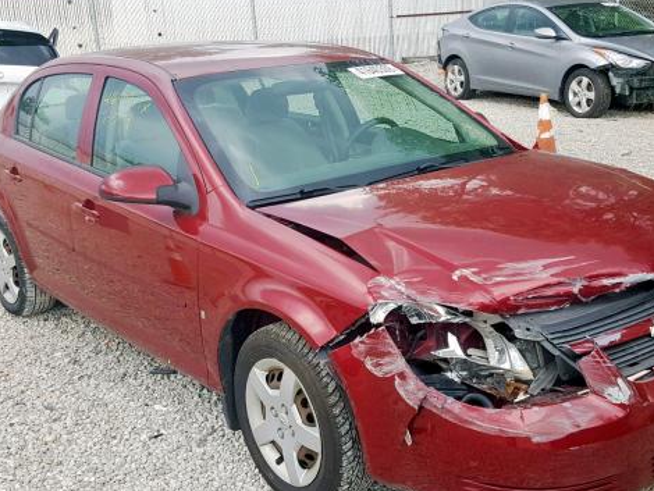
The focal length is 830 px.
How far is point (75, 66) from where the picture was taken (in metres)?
4.53

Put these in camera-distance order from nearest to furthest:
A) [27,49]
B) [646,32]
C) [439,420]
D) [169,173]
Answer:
[439,420]
[169,173]
[27,49]
[646,32]

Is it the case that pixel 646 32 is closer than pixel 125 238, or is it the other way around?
pixel 125 238

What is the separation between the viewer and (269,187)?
11.0ft

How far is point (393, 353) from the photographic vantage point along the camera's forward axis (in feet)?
8.63

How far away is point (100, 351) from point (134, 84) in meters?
1.61

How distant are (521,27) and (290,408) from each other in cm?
1017

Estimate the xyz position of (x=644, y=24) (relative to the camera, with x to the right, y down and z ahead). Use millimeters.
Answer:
(4597, -3200, 11750)

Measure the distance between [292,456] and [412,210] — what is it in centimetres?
101

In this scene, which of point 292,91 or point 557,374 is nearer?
point 557,374

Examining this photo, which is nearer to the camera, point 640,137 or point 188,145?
point 188,145

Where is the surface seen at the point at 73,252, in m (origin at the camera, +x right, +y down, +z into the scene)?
(-1.27, 0.03, 4.26)

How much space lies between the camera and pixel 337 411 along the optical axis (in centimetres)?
280

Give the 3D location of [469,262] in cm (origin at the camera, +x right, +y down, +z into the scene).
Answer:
(46, 5, 268)

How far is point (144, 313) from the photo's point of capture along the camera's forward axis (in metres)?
3.81

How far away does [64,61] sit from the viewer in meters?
4.72

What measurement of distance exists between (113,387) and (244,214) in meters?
1.58

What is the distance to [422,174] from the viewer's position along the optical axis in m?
3.56

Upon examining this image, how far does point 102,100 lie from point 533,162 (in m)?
2.11

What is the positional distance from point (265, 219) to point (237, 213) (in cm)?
14

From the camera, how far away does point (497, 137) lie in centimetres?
416

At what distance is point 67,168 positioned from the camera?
4.24 m

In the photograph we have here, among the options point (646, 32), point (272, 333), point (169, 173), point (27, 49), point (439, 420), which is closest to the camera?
point (439, 420)
